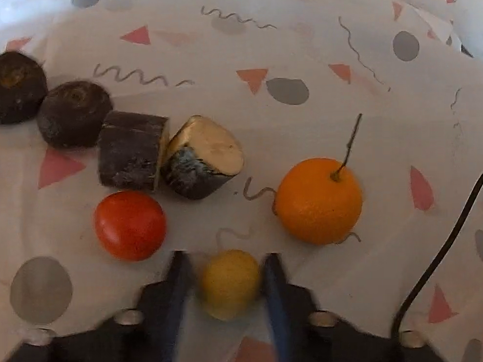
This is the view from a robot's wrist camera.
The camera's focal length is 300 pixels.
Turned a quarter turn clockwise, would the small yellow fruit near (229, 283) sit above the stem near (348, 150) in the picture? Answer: yes
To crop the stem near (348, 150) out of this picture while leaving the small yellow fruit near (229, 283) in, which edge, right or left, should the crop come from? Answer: right
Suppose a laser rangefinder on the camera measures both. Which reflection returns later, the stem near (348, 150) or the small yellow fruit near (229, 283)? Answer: the stem
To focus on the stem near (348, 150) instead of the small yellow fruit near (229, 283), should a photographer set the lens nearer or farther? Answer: farther
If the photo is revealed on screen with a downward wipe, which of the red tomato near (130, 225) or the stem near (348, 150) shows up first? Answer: the stem
